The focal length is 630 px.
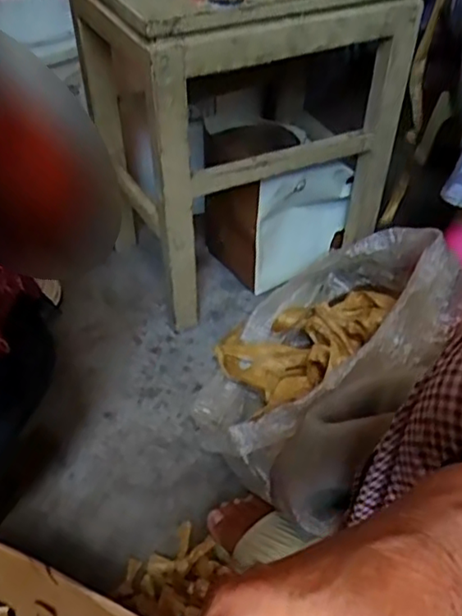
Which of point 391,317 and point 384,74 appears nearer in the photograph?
point 391,317

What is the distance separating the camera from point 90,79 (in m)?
0.852

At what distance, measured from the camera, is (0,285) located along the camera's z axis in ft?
1.694

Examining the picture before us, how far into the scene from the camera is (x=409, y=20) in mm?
770

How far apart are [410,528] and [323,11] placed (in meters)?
0.634

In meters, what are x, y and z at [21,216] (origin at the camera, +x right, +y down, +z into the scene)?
(-0.334, -0.146, 1.012)

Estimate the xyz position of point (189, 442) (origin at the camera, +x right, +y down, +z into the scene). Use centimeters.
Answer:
(-5.3, 17.3, 80.5)

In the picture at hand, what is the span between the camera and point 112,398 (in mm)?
850

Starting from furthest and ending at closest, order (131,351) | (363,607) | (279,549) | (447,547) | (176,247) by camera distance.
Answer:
(131,351) → (176,247) → (279,549) → (447,547) → (363,607)

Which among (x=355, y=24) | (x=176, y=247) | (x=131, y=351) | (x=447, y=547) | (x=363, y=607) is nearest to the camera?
(x=363, y=607)

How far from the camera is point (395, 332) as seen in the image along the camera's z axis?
729 mm

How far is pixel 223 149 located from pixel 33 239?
0.342 metres

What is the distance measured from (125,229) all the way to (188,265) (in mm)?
237

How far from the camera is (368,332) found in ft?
2.610

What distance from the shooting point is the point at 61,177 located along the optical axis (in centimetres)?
99.0

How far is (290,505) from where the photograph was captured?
61.8 centimetres

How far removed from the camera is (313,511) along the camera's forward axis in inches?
24.33

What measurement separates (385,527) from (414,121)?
0.853m

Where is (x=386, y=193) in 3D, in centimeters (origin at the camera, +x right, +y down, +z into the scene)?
(24.9, -18.3, 102.7)

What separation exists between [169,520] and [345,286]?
1.384ft

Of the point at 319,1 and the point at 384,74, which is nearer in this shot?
the point at 319,1

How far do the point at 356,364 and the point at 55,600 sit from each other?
40.4cm

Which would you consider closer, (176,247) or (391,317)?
(391,317)
